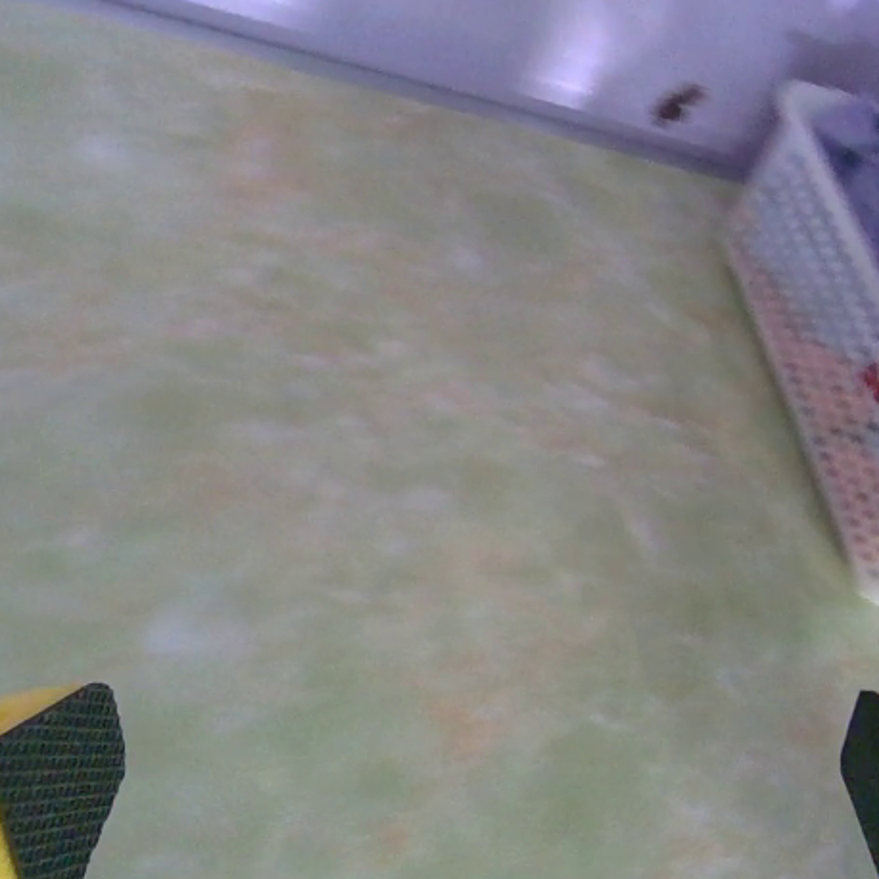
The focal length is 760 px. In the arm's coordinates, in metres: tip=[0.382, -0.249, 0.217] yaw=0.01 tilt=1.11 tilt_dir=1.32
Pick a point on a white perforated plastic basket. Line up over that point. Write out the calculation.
White perforated plastic basket: pixel (830, 323)
Spot straight below the gripper: (199, 802)
Offset right in the image: about 0.294 m
Offset up in the image: about 0.264 m
Image right, in the arm's axes = (cos(yaw), sin(yaw)) = (cos(0.01), sin(0.01)) = (1.000, 0.010)
Image up, in the arm's axes = (-sin(yaw), cos(yaw)) = (-0.010, 1.000)
Move = offset right * image right + offset up * image up = 0.294 * (1.000, 0.010) + 0.264 * (-0.010, 1.000) = (0.291, 0.267) m
Target = tip + move = (0.382, -0.249) + (0.291, 0.267) = (0.673, 0.018) m
Distance to move = sqrt(0.291^2 + 0.267^2) = 0.395 m
Lined up to begin with (within 0.02 m)? 0.395 >= 0.02, so no
